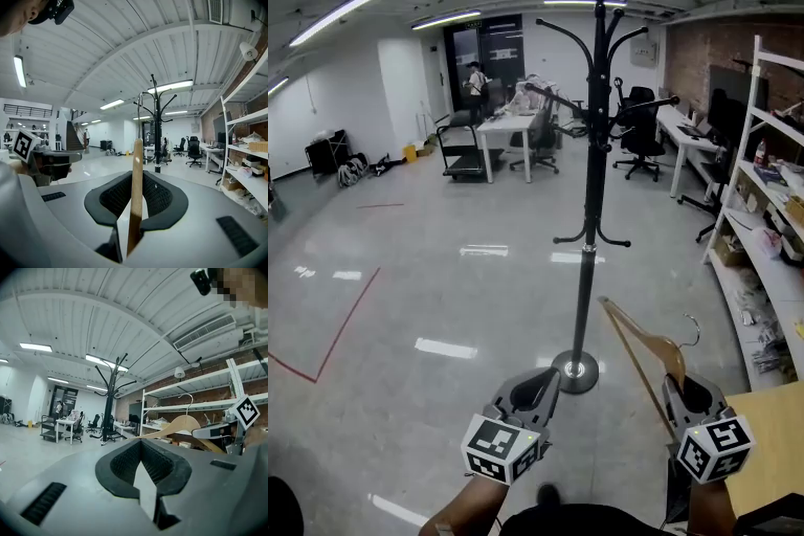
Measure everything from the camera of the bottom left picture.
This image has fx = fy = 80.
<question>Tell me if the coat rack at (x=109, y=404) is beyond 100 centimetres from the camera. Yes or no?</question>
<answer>no</answer>
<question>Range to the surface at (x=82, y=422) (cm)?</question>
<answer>271.7 centimetres</answer>
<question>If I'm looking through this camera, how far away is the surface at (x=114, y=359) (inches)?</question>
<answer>90.5 inches</answer>
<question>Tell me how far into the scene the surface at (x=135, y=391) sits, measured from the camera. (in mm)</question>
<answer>4103 millimetres</answer>
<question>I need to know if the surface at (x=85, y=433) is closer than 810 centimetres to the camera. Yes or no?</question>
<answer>yes</answer>
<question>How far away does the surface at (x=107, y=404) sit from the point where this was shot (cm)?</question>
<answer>59.9 centimetres</answer>
